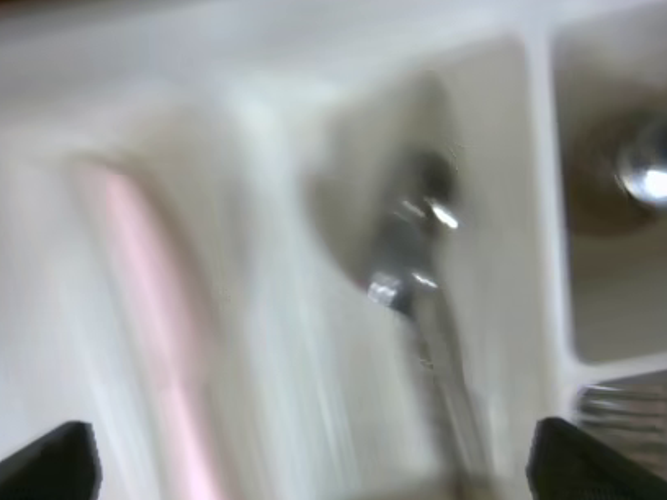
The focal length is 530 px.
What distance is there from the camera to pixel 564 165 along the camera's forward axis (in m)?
0.187

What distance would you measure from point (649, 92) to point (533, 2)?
0.050 metres

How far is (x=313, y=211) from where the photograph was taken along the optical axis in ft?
0.614

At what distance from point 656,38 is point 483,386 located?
0.439 feet

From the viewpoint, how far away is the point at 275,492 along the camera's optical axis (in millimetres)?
211

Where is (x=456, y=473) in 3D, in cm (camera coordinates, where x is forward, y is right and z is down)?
(21.2, 4.9, 9.0)

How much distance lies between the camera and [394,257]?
0.628ft

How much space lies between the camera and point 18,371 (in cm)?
19.5

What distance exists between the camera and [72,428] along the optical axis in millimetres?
88

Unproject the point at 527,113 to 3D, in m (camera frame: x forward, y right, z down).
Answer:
(0.183, 0.066, -0.046)

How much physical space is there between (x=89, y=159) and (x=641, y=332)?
20.8 centimetres

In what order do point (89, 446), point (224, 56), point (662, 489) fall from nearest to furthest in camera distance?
1. point (662, 489)
2. point (89, 446)
3. point (224, 56)

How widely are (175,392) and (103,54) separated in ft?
0.403

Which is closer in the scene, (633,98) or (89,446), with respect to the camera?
(89,446)

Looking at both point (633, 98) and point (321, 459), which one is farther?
point (321, 459)

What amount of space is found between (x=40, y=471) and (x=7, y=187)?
0.447ft

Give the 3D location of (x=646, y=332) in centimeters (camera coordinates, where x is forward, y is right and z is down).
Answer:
(20.0, 11.7, 3.1)

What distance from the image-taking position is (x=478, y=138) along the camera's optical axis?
184 millimetres

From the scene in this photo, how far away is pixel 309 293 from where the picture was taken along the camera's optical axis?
0.636 feet

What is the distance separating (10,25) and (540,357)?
0.712 feet

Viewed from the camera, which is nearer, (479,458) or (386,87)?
(386,87)

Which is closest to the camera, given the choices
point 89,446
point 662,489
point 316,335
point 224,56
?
point 662,489

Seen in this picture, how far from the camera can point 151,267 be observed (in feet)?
0.617
